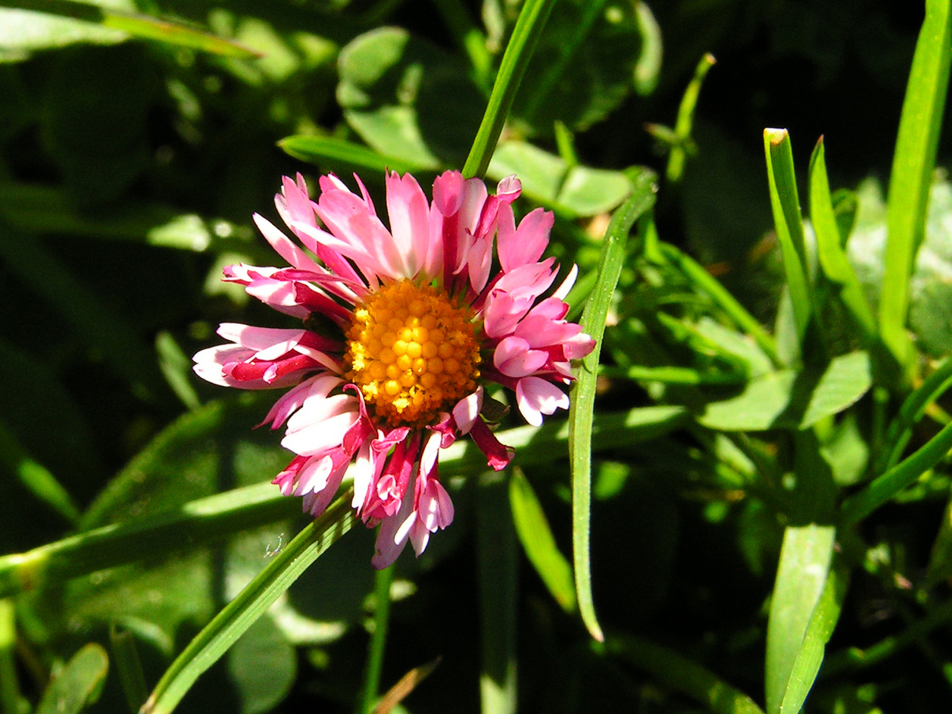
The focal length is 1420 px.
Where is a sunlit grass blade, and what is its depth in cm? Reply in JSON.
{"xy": [589, 381], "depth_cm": 7.0}
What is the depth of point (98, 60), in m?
0.105
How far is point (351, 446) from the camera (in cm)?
7.2
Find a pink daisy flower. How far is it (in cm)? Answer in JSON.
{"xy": [401, 341], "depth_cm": 7.5}
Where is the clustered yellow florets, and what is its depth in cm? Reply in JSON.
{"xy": [411, 353], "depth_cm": 7.4}
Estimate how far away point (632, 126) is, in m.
0.105
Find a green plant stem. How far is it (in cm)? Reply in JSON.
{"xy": [686, 121], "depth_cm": 9.4}
